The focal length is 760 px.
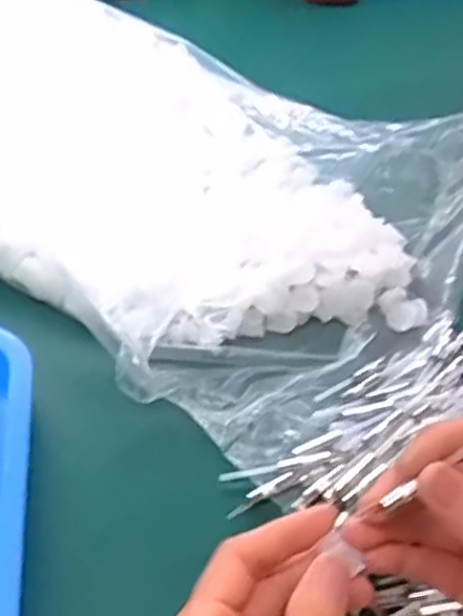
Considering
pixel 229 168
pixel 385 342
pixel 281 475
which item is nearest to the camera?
pixel 281 475

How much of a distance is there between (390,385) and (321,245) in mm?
108

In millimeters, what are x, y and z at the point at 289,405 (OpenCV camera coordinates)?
(33, 56, 442)

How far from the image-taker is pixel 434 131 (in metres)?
0.530

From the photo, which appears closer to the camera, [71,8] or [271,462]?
[271,462]

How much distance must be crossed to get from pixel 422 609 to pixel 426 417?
0.358ft

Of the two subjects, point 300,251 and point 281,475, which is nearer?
point 281,475

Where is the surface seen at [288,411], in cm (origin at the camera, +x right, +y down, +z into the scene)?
(3.2, 5.9, 43.9)

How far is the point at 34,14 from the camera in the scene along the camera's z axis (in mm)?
577

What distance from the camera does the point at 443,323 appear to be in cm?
48.6

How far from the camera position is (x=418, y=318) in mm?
495

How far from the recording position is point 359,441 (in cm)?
42.2

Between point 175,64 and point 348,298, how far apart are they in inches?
8.89

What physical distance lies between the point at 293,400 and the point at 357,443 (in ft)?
0.145

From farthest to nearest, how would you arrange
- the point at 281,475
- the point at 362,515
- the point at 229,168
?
the point at 229,168, the point at 281,475, the point at 362,515

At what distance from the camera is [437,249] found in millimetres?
537

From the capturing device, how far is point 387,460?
0.402m

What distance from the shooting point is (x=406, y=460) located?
305 mm

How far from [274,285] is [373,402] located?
0.097 metres

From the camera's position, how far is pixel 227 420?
16.81 inches

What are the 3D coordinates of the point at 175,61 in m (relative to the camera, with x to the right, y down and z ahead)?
(-0.042, -0.186, 0.573)

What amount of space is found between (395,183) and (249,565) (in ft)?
1.081

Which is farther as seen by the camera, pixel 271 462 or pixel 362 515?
pixel 271 462
